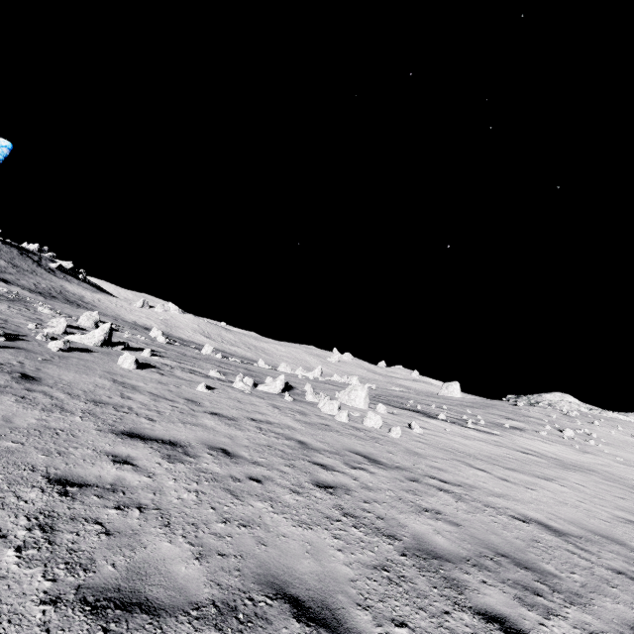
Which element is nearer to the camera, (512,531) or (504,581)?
(504,581)

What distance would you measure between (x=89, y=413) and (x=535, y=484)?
12.8 metres

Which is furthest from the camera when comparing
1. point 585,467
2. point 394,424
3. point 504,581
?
point 585,467

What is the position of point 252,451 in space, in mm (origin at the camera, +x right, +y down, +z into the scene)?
(-1462, 3024, 7141)

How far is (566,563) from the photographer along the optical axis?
563 cm

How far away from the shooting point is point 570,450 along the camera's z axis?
18422 mm

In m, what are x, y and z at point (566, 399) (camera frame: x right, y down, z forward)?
(30.75, 10.21, 39.12)

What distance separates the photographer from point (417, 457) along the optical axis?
10.1 metres

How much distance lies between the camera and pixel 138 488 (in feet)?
14.8

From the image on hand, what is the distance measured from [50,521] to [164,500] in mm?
1288

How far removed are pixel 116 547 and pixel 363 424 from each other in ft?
34.2

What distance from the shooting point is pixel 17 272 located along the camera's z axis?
59906mm

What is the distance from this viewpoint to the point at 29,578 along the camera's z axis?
2.73 metres

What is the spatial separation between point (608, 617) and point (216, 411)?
8.95 metres

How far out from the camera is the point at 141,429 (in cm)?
676

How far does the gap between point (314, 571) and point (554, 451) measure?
18948 millimetres

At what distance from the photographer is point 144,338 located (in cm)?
2844

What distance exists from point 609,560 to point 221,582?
763 centimetres

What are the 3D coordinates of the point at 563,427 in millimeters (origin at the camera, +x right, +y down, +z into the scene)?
(19208, 8618, 24734)

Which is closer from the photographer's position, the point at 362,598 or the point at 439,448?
the point at 362,598

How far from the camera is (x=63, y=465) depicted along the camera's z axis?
461 centimetres

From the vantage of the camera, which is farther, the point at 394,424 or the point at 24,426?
the point at 394,424

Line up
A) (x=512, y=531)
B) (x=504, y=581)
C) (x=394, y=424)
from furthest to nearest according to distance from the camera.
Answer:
(x=394, y=424), (x=512, y=531), (x=504, y=581)
